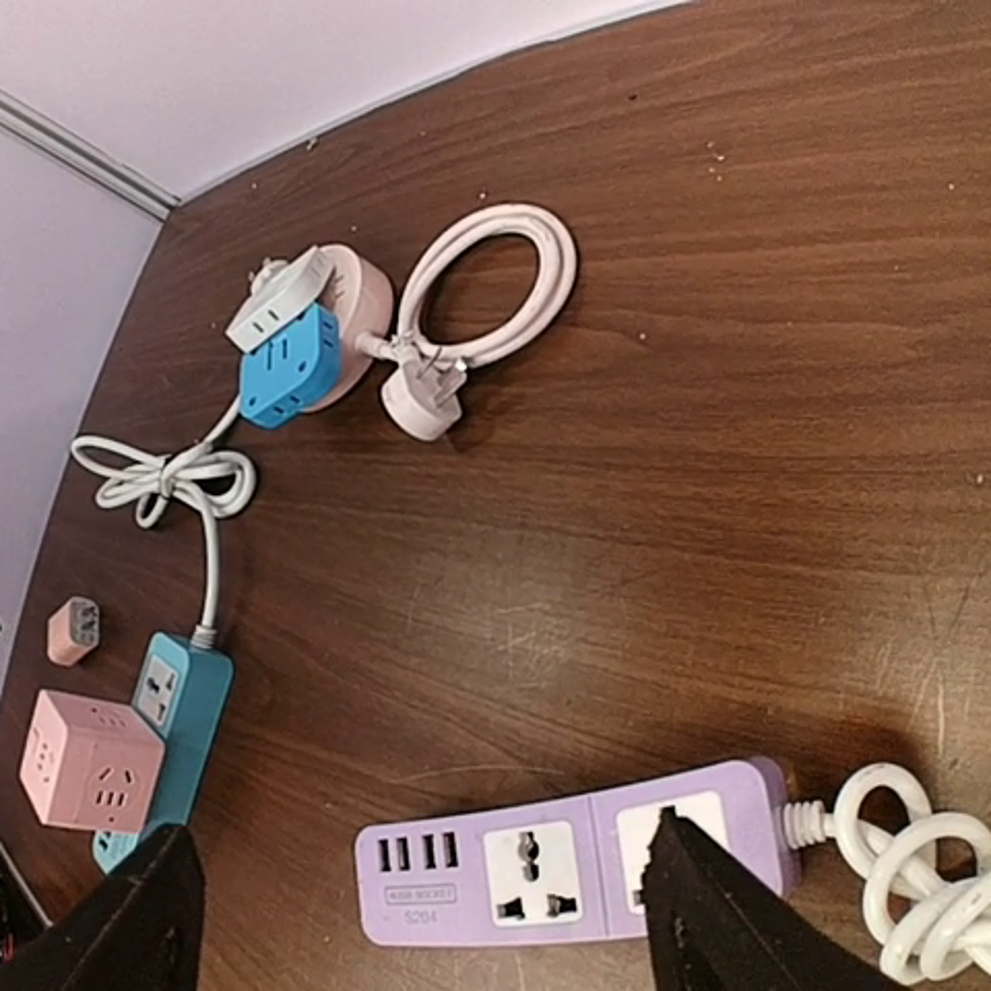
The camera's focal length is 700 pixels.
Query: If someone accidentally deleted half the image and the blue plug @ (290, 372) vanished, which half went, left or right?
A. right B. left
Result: B
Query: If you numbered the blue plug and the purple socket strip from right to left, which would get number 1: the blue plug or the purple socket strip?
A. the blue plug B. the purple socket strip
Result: B
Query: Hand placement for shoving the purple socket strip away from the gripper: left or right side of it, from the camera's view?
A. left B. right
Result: A
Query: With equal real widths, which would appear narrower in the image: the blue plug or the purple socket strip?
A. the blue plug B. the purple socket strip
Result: A
